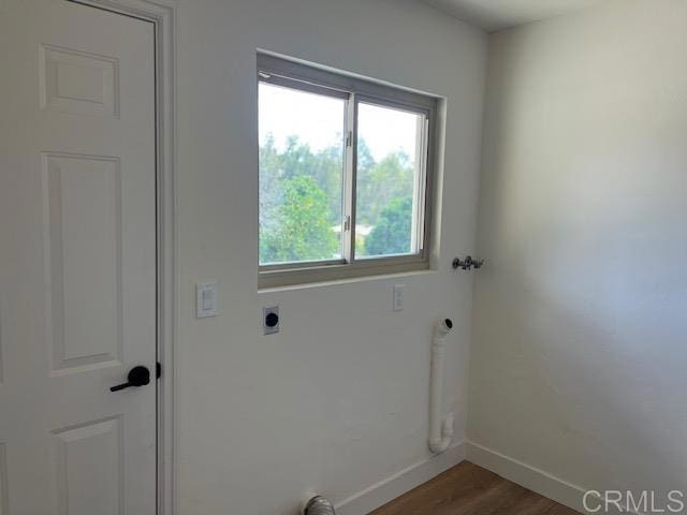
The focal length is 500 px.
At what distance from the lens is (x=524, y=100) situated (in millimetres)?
2619

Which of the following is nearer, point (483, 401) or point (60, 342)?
point (60, 342)

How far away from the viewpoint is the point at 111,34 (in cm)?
146

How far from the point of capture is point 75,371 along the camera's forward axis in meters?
1.49

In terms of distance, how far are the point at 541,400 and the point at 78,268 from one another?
2.30 meters

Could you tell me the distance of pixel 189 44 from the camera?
5.30 ft

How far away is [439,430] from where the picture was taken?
108 inches

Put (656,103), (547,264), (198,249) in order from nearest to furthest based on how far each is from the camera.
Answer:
(198,249)
(656,103)
(547,264)

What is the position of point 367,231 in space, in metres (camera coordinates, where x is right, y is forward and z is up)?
(0.12, 2.38, 0.13)

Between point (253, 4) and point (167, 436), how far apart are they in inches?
60.2

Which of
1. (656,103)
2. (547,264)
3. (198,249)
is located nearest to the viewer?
(198,249)

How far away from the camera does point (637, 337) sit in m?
2.28

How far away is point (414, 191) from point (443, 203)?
17cm

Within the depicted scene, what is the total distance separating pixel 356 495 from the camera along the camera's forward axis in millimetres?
2389

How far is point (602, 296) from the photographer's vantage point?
2385 millimetres

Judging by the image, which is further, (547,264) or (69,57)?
(547,264)

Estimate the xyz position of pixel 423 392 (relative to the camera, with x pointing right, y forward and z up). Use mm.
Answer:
(428, 2656, -720)

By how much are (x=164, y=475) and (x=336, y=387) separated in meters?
0.80

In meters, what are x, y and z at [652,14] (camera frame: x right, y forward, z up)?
(1.34, 2.16, 1.06)

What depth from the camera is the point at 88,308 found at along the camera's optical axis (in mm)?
1496

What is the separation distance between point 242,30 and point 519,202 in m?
1.67

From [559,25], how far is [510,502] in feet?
7.97

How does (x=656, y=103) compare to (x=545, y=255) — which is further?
(x=545, y=255)
